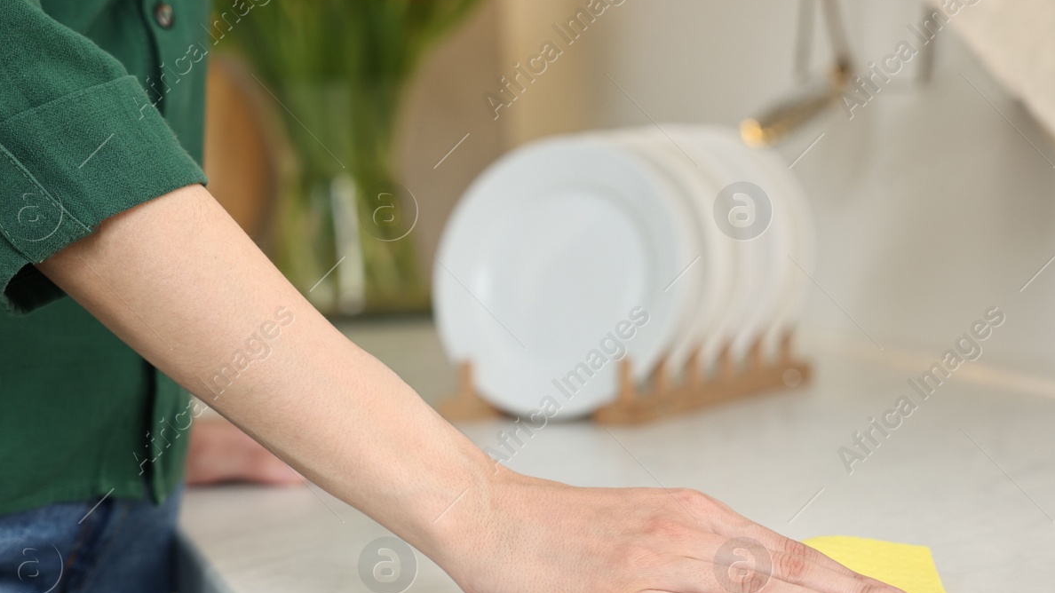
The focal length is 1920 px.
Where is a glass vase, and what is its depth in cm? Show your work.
Location: (345, 201)
Edges: (329, 82), (363, 312)
Apparent size = sqrt((363 - 329)^2 + (312 - 82)^2) = 232 px
Actual size: about 22.4 cm
Depth = focal length * actual size / apparent size = 1920 * 22.4 / 232 = 185.4 cm
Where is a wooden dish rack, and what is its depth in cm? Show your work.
Location: (662, 389)
Edges: (438, 408), (811, 372)
Apparent size = sqrt((811 - 438)^2 + (408 - 372)^2) = 375 px
Actual size: about 25.8 cm
Depth = focal length * actual size / apparent size = 1920 * 25.8 / 375 = 132.1 cm
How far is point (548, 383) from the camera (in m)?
1.304
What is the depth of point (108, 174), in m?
0.778
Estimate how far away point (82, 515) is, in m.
0.956
